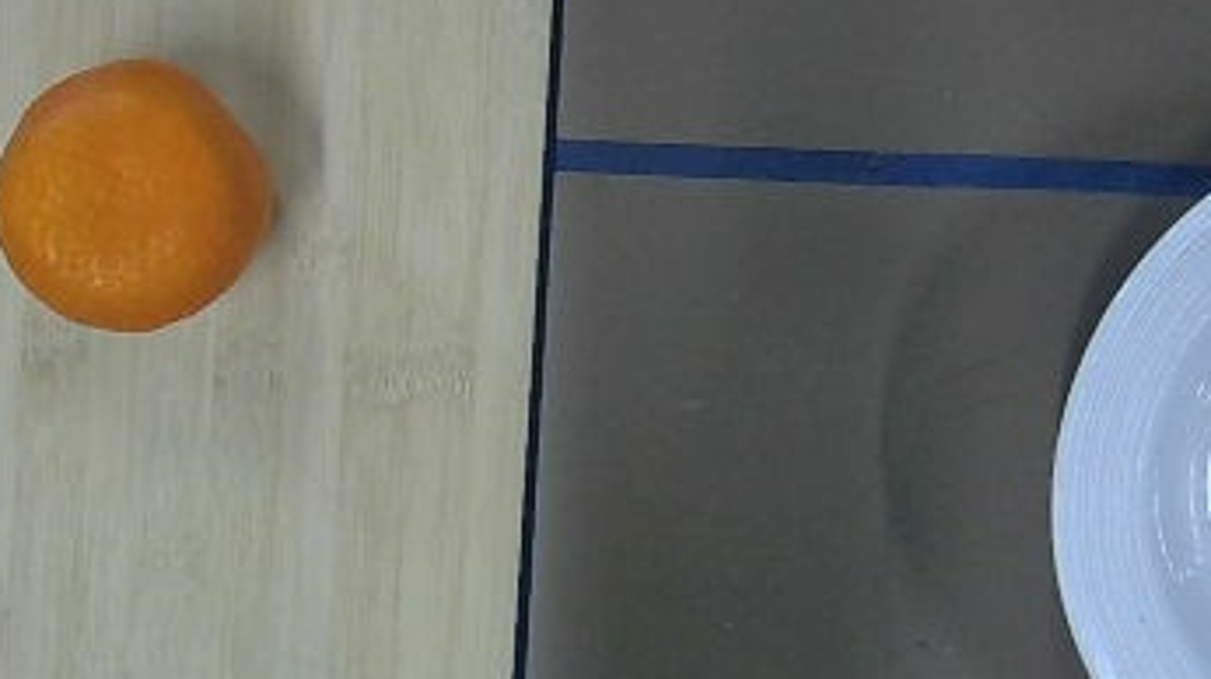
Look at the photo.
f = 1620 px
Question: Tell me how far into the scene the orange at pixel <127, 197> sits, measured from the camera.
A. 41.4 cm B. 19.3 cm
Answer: A.

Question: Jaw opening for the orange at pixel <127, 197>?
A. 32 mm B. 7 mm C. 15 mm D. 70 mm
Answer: D.

